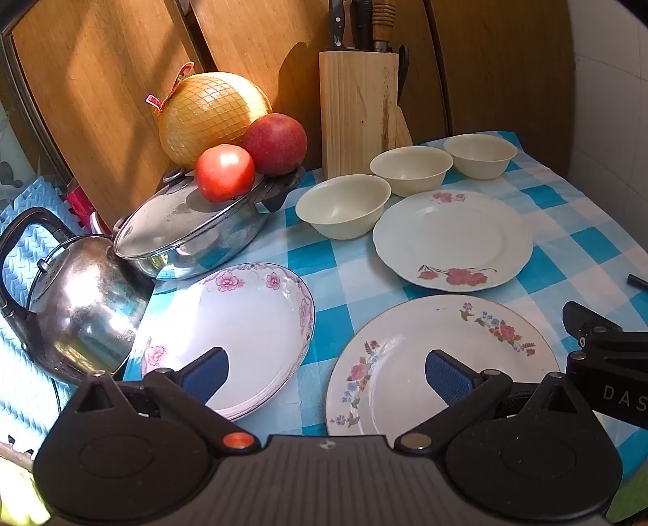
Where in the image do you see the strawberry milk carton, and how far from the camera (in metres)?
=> Not visible.
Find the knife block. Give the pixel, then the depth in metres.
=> (357,109), 0.389 m
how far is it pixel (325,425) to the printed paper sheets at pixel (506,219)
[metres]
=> No printed paper sheets visible.
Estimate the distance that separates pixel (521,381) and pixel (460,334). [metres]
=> 0.063
